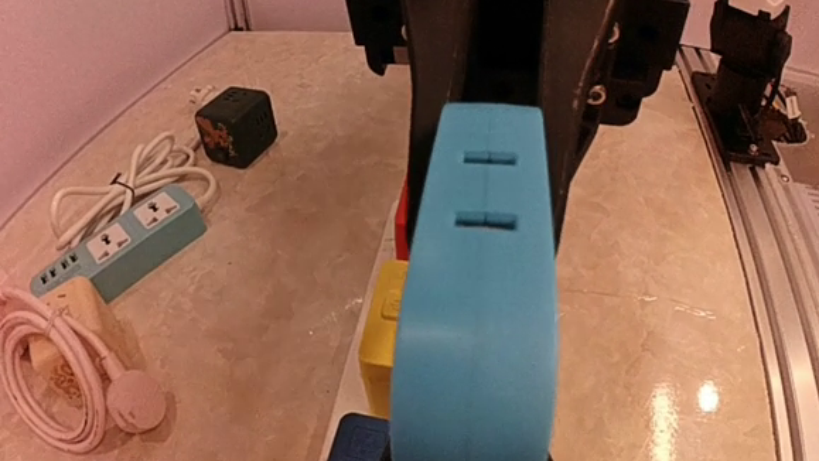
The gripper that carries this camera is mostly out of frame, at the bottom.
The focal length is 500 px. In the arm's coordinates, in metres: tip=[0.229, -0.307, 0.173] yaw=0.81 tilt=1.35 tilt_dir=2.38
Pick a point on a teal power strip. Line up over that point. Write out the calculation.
Teal power strip: at (159, 226)
Where the gripper would land: (460, 446)
Gap right in the image ≈ -0.232 m
Gap up in the image ≈ 0.214 m
Image right, in the arm's axes = (cos(yaw), sin(yaw)) = (cos(0.81), sin(0.81)) = (0.689, 0.724)
Image up, in the arm's axes = (-sin(yaw), cos(yaw)) = (-0.724, 0.689)
Move = gap right × image right + gap up × image up = -0.232 × (0.689, 0.724) + 0.214 × (-0.724, 0.689) = (-0.315, -0.021) m
New position = tip + move = (0.229, -0.307) + (-0.315, -0.021) = (-0.086, -0.328) m
Length of the move = √((-0.315)² + (-0.021)²) = 0.316 m
Lined up to begin with (within 0.02 m)? 0.316 ≥ 0.02, so no
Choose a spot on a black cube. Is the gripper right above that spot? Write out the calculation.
Black cube: at (236, 126)
Where the gripper would land: (460, 446)
Gap right in the image ≈ -0.197 m
Gap up in the image ≈ 0.330 m
Image right, in the arm's axes = (cos(yaw), sin(yaw)) = (cos(0.81), sin(0.81)) = (0.689, 0.724)
Image up, in the arm's axes = (-sin(yaw), cos(yaw)) = (-0.724, 0.689)
Move = gap right × image right + gap up × image up = -0.197 × (0.689, 0.724) + 0.330 × (-0.724, 0.689) = (-0.375, 0.085) m
New position = tip + move = (0.229, -0.307) + (-0.375, 0.085) = (-0.146, -0.222) m
Length of the move = √((-0.375)² + 0.085²) = 0.385 m
Lined up (within 0.02 m)? 0.385 ≥ 0.02, so no
